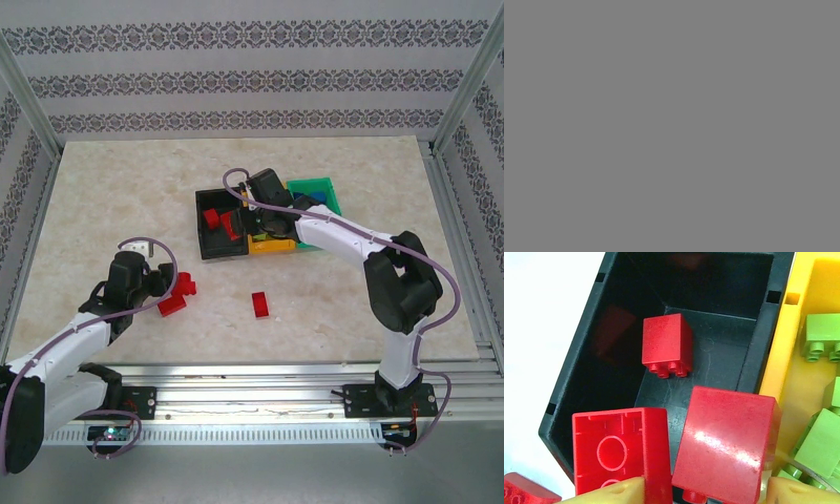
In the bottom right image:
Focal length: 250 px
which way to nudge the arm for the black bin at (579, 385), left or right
Left.
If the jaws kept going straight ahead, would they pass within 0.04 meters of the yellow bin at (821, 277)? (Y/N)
N.
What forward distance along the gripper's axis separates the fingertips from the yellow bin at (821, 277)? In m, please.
~0.079 meters.
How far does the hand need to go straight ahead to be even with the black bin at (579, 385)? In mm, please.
~78 millimeters.
